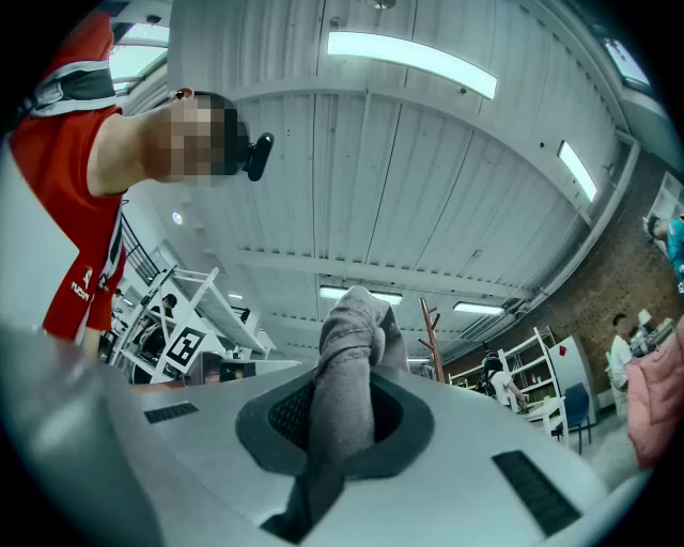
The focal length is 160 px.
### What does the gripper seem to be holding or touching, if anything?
A bunched-up grey cloth

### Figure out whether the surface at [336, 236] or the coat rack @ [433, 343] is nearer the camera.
the coat rack @ [433, 343]

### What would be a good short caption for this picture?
Fisheye view of a busy indoor workspace

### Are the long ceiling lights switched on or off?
The long ceiling lights are switched on.

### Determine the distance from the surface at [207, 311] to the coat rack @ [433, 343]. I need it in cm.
roughly 216 cm

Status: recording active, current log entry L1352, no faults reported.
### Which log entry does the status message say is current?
L1352

